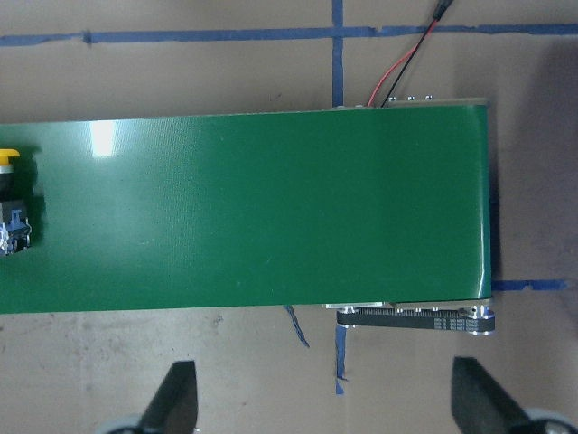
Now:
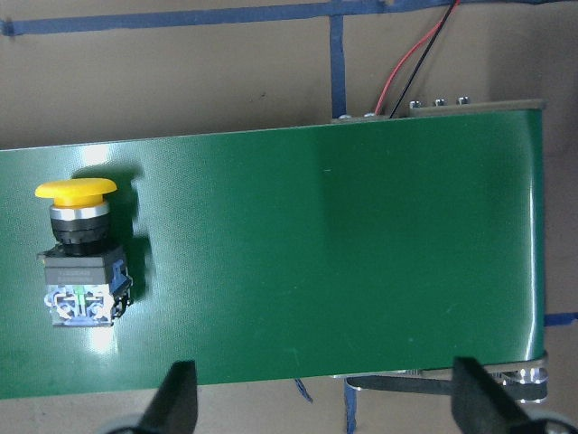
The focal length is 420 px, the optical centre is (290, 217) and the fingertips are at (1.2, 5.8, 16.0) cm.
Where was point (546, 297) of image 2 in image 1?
[502, 265]
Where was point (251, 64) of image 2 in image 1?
[271, 71]
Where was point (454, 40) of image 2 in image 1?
[428, 57]
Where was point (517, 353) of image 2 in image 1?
[470, 293]
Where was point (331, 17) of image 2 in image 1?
[334, 38]
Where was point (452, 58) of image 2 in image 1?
[427, 71]
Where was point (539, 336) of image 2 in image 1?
[487, 280]
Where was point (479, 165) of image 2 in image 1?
[438, 146]
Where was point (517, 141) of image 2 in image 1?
[467, 129]
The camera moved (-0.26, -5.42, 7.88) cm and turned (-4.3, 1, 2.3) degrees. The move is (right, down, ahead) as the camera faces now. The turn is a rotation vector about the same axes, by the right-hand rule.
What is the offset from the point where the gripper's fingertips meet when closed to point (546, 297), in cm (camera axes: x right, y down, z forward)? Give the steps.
Same point in image 1: (502, 265)
Lens distortion: small
Corrected for the turn = (502, 265) rotated by (4.3, -1, -2.3) degrees = (493, 225)
Shift in y = 225 - 297 = -72 px
Pixels from centre = 225 - 217 = 8 px
Depth = (focal length * move down - pixels from centre * move ahead) / shift = (420 * (-5.42) - 8 * 7.88) / (-72) = (-2276.4 - 63.04) / (-72) = -2339.44 / (-72) = 32.5 cm
Right of the camera = (x - centre x) * depth / focal length = (546 - 290) * 32.5 / 420 = 19.8 cm
Down from the camera = (y - centre y) * depth / focal length = (297 - 217) * 32.5 / 420 = 6.2 cm
Offset = (right, down, depth) - fingertips = (19.8, 6.2, 32.5) - (1.2, 5.8, 16.0) = (18.6, 0.4, 16.5) cm
Is that point where the fingertips would close? no
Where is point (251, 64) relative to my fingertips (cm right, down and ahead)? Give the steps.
Same point in image 1: (271, 71)
Lens distortion: small
Corrected for the turn = (271, 71) rotated by (4.3, -1, -2.3) degrees = (256, 36)
Shift in y = 36 - 64 = -28 px
Pixels from centre = 36 - 217 = -181 px
Depth = (focal length * move down - pixels from centre * move ahead) / shift = (420 * (-5.42) - (-181) * 7.88) / (-28) = (-2276.4 - (-1426.28)) / (-28) = -850.12 / (-28) = 30.4 cm
Right of the camera = (x - centre x) * depth / focal length = (251 - 290) * 30.4 / 420 = -2.8 cm
Down from the camera = (y - centre y) * depth / focal length = (64 - 217) * 30.4 / 420 = -11.1 cm
Offset = (right, down, depth) - fingertips = (-2.8, -11.1, 30.4) - (1.2, 5.8, 16.0) = (-4.0, -16.9, 14.4) cm
Is that point where the fingertips would close? no
